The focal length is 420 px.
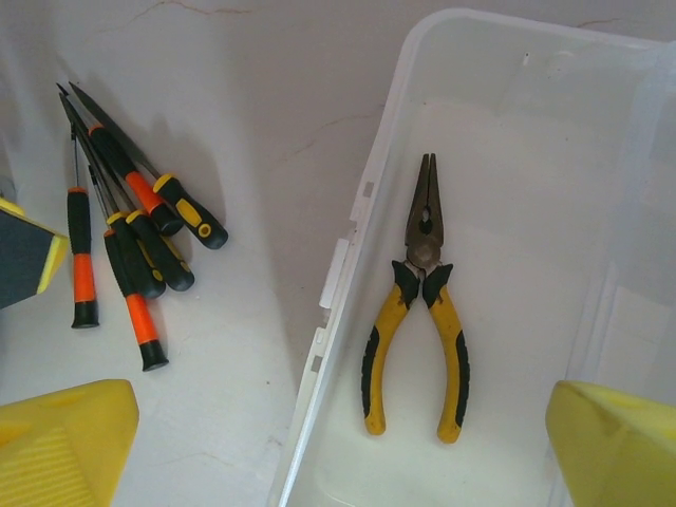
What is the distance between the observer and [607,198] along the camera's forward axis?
234 millimetres

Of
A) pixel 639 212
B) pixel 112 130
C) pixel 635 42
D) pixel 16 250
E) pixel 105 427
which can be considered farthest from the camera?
pixel 112 130

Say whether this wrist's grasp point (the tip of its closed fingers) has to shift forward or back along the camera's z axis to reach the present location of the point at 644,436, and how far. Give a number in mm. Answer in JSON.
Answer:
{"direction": "back", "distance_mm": 27}

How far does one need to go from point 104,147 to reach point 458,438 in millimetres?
287

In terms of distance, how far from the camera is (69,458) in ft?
0.239

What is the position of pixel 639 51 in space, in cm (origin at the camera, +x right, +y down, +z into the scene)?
(12.7, -8.4, 17.2)

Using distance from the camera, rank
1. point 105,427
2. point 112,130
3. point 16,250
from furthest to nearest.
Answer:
1. point 112,130
2. point 16,250
3. point 105,427

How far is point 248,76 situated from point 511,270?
0.210 m

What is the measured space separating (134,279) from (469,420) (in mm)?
215

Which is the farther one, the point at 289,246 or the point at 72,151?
the point at 72,151

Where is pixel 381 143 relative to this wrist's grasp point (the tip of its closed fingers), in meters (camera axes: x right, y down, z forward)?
(0.019, -0.084, 0.094)

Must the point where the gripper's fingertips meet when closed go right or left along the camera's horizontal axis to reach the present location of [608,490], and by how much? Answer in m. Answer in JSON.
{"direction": "right", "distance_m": 0.049}

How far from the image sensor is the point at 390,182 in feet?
0.824

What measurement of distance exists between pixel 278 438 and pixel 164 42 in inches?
10.95

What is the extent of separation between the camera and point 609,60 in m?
0.184

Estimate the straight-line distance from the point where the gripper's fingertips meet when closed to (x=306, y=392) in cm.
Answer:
9.0

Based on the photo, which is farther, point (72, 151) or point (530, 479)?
point (72, 151)

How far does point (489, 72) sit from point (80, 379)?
12.33 inches

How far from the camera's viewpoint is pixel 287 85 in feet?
0.898

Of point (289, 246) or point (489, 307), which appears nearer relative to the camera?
point (489, 307)

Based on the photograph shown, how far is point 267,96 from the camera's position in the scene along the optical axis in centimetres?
27.5

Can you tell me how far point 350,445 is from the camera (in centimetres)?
23.7

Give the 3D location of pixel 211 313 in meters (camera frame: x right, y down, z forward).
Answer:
(-0.079, 0.038, 0.262)

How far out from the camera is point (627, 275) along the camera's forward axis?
22.8 centimetres

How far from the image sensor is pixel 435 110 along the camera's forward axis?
0.254 metres

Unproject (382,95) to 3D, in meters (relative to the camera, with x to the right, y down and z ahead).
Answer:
(0.030, -0.100, 0.263)

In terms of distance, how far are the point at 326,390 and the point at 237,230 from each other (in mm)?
114
